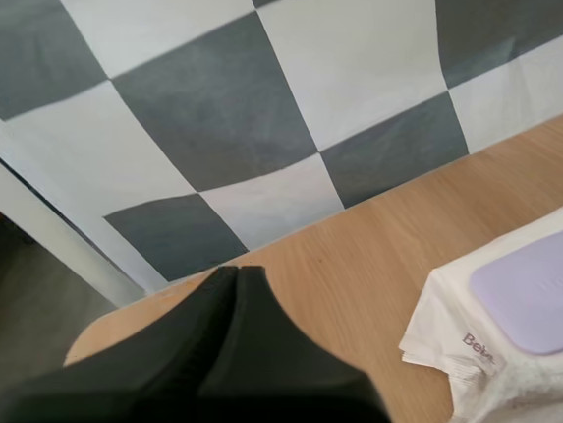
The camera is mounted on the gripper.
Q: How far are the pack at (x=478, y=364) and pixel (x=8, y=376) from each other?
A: 174.9cm
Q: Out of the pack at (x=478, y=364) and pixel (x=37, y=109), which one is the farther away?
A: pixel (x=37, y=109)
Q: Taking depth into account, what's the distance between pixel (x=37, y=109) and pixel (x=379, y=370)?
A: 40.2cm
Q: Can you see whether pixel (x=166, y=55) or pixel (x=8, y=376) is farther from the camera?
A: pixel (x=8, y=376)
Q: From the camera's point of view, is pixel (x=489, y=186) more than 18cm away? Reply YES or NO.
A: YES
